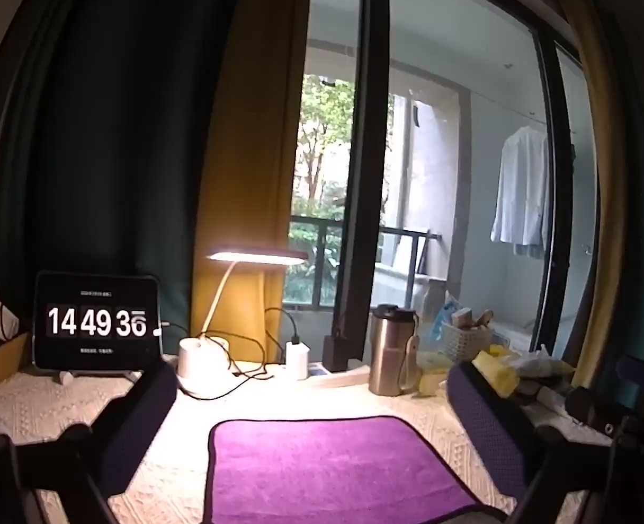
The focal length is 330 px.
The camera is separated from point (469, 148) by 2.29 metres.
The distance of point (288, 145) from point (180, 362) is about 0.43 metres.
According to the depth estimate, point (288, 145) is 0.55 metres from the camera.
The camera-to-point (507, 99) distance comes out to 2.13 metres.
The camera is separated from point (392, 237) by 2.57 metres.
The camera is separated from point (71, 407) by 0.33 metres.
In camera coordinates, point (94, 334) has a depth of 0.45 metres.
